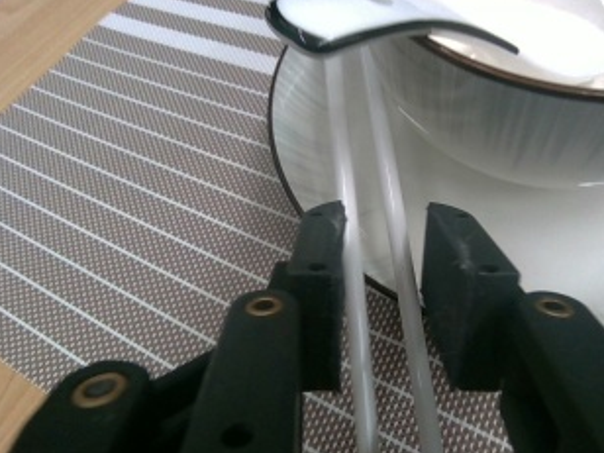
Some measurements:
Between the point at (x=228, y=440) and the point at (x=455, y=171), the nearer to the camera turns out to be the point at (x=228, y=440).
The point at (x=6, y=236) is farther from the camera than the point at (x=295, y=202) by 6cm.
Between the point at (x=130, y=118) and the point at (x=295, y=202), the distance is 12cm.
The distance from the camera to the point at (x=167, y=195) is 18cm.
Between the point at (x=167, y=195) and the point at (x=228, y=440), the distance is 14cm.
